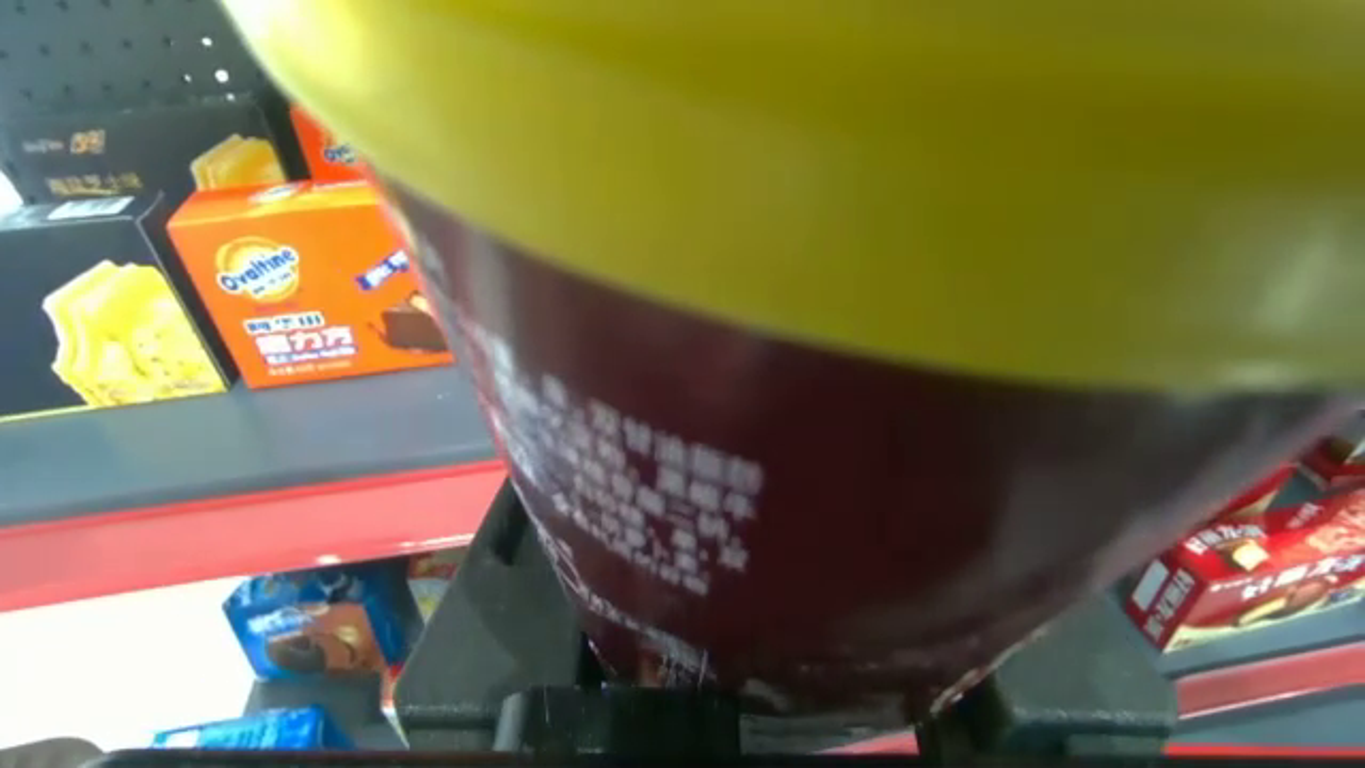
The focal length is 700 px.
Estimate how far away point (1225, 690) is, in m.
0.699
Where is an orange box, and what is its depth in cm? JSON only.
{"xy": [291, 248], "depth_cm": 33.5}
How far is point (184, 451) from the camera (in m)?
0.342
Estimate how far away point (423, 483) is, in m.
0.335
